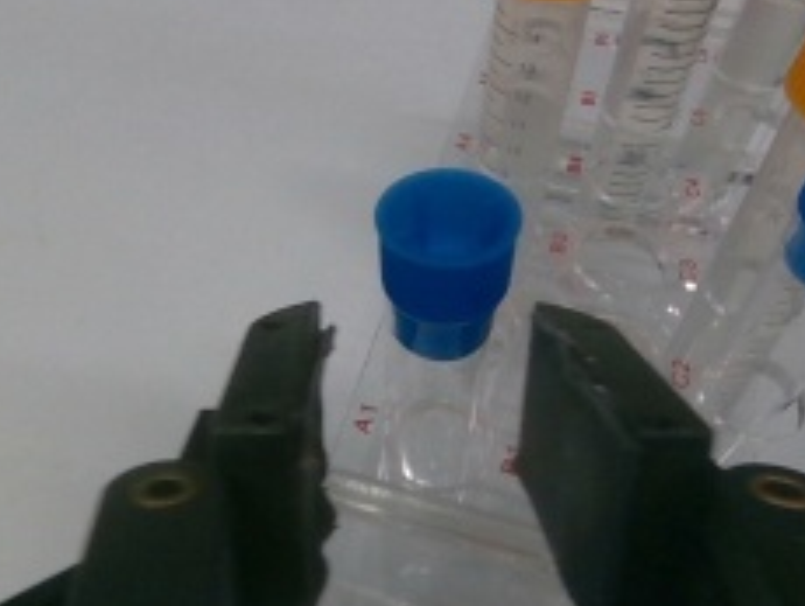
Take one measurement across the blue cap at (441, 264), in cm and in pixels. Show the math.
Physical size ≈ 1.4 cm
Endpoints: (383, 264), (509, 264)
Size in pixels = 509 - 383 = 126 px
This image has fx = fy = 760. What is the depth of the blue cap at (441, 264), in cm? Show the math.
Depth = focal length * physical size / size in pixels = 760 * 1.4 / 126 = 8.4 cm
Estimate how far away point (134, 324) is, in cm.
22.3
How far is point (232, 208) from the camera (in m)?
0.251
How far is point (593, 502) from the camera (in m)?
0.079
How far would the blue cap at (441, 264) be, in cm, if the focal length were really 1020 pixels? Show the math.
Depth = focal length * physical size / size in pixels = 1020 * 1.4 / 126 = 11.3 cm
